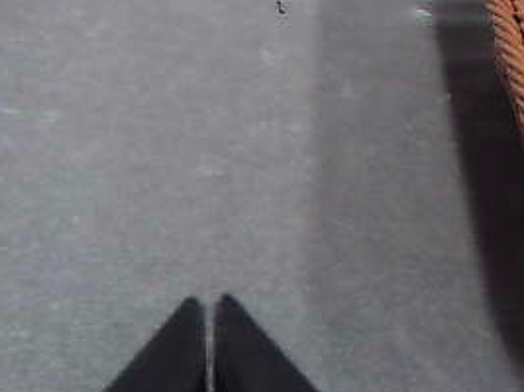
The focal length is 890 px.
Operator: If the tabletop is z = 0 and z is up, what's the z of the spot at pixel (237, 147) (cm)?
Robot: 0.0
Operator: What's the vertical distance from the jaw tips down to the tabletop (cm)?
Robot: 12.0
